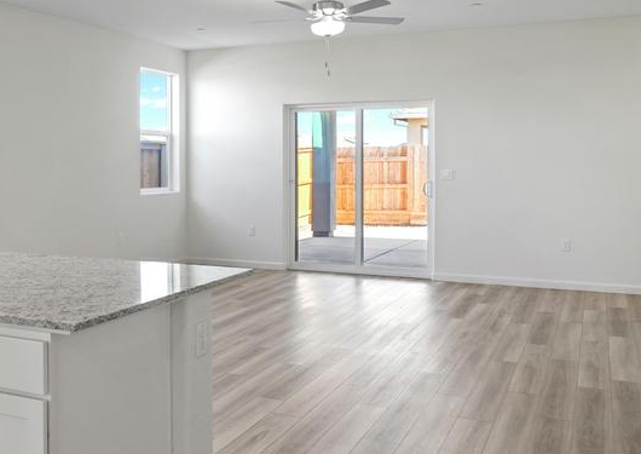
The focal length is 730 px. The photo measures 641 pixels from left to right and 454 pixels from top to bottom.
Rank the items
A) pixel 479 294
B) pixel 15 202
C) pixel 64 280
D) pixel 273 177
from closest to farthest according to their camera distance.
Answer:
1. pixel 64 280
2. pixel 15 202
3. pixel 479 294
4. pixel 273 177

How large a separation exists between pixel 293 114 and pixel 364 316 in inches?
127

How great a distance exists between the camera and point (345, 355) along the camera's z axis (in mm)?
4822

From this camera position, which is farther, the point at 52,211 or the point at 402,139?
the point at 402,139

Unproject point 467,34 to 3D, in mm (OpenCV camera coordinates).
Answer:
(1498, -1978, 7555)

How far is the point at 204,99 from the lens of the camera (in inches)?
339

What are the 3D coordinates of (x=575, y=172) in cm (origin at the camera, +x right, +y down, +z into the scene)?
(244, -54, 734)

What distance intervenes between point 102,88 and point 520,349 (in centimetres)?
454

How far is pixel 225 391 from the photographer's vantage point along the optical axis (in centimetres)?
402

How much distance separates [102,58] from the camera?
702 cm

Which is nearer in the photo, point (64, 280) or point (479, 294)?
point (64, 280)

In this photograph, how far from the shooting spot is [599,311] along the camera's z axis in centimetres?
641

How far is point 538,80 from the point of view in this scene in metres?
7.37

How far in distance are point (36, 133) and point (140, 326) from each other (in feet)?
15.2

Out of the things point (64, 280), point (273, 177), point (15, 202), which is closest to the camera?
point (64, 280)

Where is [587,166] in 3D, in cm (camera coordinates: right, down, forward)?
(254, -60, 730)

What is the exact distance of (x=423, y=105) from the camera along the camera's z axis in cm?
790

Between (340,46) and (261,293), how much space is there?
295 cm

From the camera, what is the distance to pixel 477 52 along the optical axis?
24.7 feet

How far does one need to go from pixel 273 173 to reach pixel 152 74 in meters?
1.80

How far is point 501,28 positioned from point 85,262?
582 centimetres

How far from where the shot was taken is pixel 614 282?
730 cm

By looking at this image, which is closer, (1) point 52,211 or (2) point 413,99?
(1) point 52,211
